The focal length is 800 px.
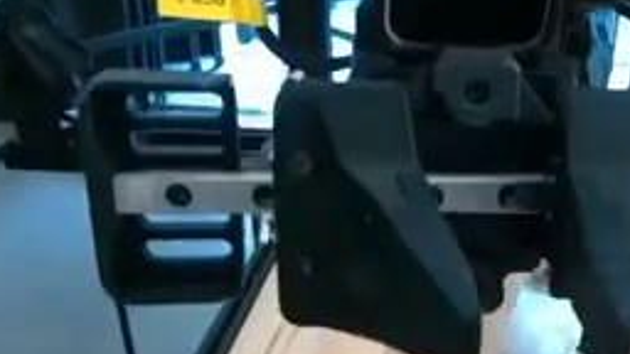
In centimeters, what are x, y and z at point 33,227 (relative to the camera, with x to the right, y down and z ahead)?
(-74.8, 14.7, 236.1)

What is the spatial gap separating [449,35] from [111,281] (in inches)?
4.21

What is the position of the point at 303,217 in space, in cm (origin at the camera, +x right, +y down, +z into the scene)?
(-0.2, 0.9, 18.5)

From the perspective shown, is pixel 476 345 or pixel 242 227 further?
pixel 242 227

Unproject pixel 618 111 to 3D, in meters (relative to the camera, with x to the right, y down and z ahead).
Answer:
(0.070, -0.016, 0.177)

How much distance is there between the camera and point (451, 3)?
0.210 metres

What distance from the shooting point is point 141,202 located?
202mm

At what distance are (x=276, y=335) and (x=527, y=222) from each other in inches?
13.29

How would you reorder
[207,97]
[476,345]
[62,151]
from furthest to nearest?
[62,151] > [207,97] > [476,345]

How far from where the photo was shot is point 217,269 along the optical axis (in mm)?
215

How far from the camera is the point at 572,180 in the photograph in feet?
0.537

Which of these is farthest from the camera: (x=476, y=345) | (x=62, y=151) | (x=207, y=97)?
(x=62, y=151)

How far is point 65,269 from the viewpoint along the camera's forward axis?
2139mm

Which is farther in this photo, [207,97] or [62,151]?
[62,151]

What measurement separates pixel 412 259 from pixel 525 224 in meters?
0.074

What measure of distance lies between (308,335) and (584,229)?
0.385 m

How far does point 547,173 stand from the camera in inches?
7.87

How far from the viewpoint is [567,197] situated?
0.163m

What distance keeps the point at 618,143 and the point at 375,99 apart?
2.18 inches

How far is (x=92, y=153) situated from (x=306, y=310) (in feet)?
0.201

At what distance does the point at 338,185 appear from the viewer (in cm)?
17.3

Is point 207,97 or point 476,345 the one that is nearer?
point 476,345

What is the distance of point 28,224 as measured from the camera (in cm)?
237.8
